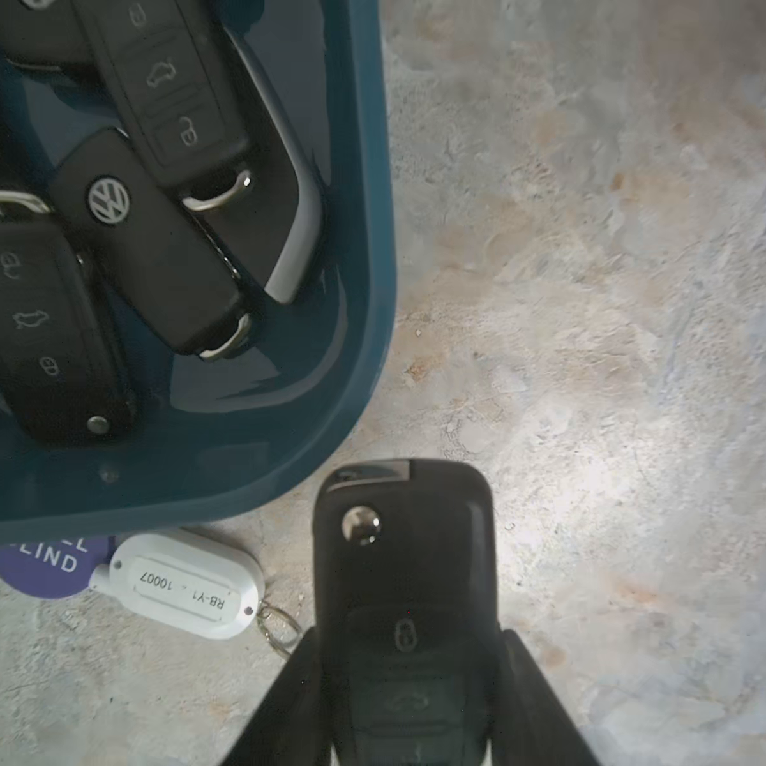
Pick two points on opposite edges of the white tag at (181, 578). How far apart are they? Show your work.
True size ≈ 5.4 cm
Edges: (113, 554), (260, 607)
Size in the image = √((260 - 113)² + (607 - 554)²) = 156 px
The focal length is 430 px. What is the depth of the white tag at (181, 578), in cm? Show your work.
Distance from the camera = focal length · true size / size in the image = 430 · 5.4 / 156 = 14.9 cm
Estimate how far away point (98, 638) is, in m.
0.16
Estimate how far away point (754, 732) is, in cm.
18.0
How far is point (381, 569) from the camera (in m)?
0.08
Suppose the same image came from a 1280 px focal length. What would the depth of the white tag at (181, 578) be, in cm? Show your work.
Distance from the camera = focal length · true size / size in the image = 1280 · 5.4 / 156 = 44.3 cm
